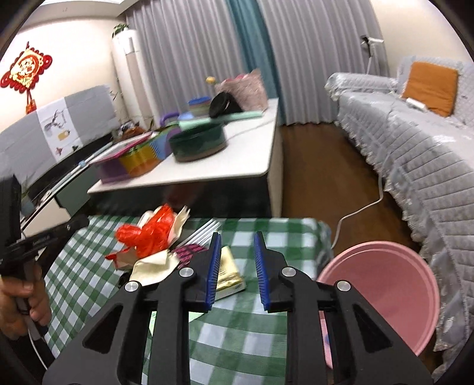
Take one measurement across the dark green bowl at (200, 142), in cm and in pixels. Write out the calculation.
True size ≈ 12.9 cm
Edge pixels: (172, 151), (224, 133)
Apparent size = √((224 - 172)² + (151 - 133)²) = 55 px
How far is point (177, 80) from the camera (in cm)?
184.4
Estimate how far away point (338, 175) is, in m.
0.948
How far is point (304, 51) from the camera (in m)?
1.389
